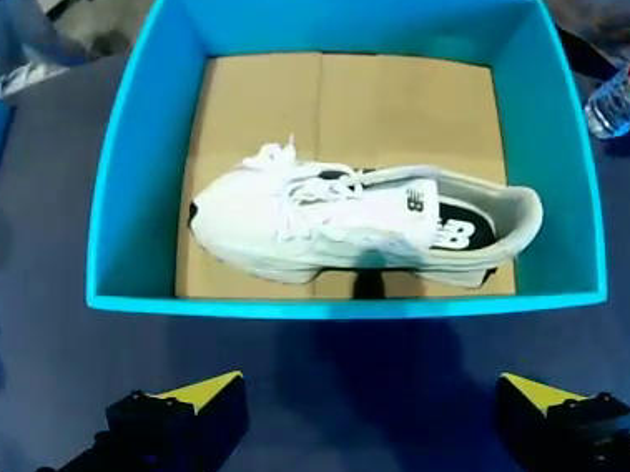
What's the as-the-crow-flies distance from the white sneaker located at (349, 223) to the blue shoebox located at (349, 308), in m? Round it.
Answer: 0.07m
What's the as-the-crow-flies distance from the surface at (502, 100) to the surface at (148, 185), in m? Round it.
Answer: 0.38m
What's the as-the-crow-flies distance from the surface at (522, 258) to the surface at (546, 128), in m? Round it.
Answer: 0.14m
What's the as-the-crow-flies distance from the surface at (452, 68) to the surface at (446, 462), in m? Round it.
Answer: 0.46m
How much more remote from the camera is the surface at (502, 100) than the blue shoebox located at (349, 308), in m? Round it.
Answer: 0.15m
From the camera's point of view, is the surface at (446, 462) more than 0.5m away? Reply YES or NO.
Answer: NO
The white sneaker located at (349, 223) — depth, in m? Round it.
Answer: 0.24m
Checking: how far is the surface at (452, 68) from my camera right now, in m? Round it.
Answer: 0.37m
